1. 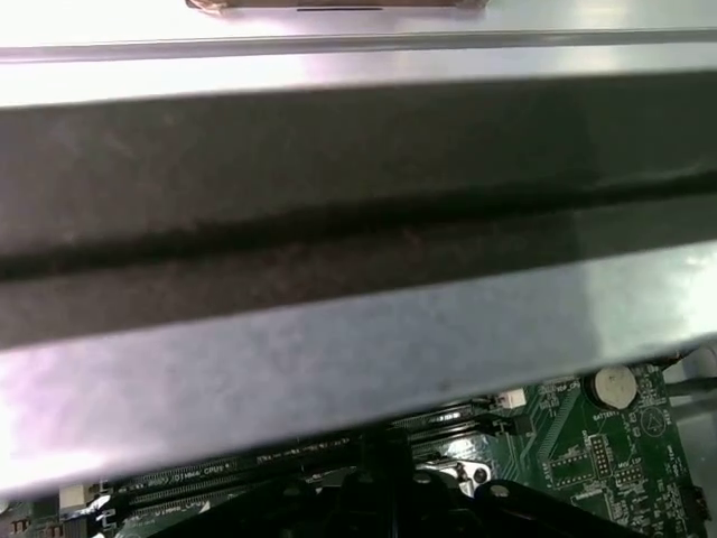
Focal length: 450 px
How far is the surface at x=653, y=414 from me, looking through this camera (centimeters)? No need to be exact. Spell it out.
nineteen centimetres

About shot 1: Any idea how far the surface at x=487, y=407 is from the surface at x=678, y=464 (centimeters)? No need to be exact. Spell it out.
ten centimetres

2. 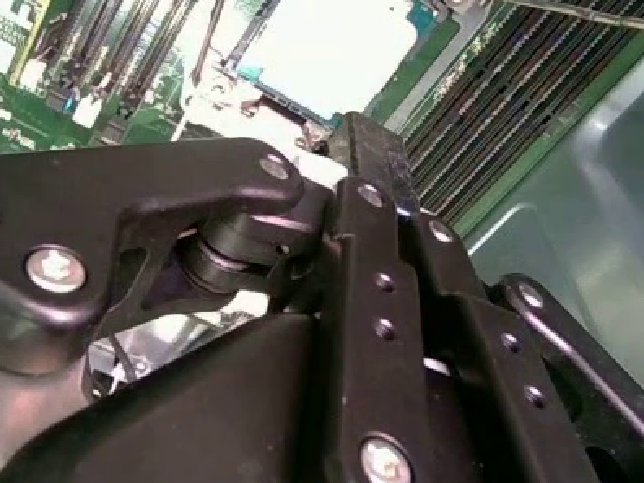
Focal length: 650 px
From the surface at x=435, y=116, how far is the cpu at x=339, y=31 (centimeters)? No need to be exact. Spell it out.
five centimetres

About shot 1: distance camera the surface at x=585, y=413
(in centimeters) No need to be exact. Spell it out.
nineteen centimetres

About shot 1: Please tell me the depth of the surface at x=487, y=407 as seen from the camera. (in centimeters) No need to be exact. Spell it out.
seventeen centimetres

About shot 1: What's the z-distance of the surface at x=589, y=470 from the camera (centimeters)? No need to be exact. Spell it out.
eighteen centimetres

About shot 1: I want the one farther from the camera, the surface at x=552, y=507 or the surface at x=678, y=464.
the surface at x=678, y=464

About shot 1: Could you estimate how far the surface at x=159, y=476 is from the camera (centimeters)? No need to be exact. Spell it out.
fifteen centimetres

